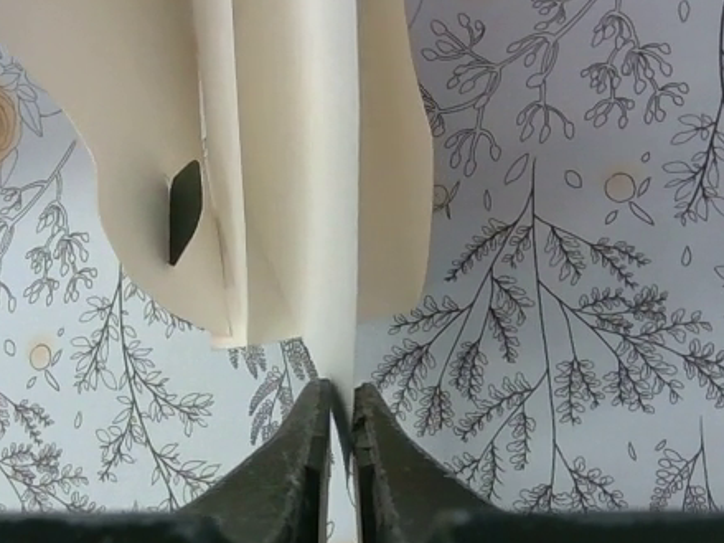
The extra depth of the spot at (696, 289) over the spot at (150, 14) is 45 millimetres.
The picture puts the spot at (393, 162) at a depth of 141 millimetres.
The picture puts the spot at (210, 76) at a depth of 146 millimetres.
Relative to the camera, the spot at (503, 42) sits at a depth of 215 millimetres.
